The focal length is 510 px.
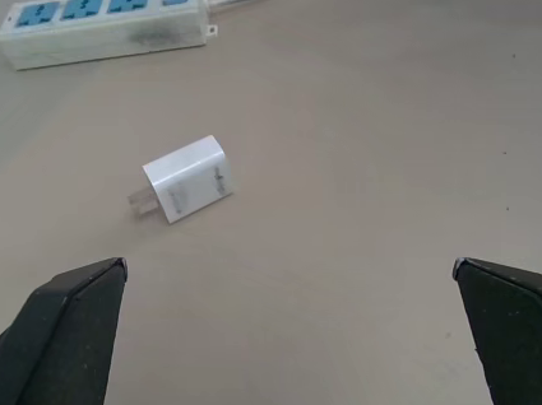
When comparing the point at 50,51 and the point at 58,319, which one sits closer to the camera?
the point at 58,319

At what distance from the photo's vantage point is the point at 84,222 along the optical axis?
29.7 centimetres

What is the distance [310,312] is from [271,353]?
29mm

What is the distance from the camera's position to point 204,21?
39.7cm

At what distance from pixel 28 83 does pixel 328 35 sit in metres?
0.239

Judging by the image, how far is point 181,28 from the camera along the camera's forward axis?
1.283ft

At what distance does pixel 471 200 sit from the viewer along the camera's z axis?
0.908ft

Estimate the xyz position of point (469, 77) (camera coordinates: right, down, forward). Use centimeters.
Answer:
(12.9, -8.1, 34.1)

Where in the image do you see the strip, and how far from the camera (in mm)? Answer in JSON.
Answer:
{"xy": [102, 21], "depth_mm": 386}

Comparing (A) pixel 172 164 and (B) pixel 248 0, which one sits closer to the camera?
(A) pixel 172 164

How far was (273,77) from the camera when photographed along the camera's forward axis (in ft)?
1.194

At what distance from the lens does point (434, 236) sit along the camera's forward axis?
0.867 ft

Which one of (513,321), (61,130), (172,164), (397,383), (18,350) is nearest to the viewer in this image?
(18,350)

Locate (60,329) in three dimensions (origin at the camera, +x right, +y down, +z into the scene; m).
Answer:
(-0.029, 0.018, 0.067)

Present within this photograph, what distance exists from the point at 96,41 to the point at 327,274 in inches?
10.67

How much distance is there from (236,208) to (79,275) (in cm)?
20.5

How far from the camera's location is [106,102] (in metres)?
0.372

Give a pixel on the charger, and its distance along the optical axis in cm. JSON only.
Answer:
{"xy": [188, 180], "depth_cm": 27.5}

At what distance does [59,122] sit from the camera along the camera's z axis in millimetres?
363
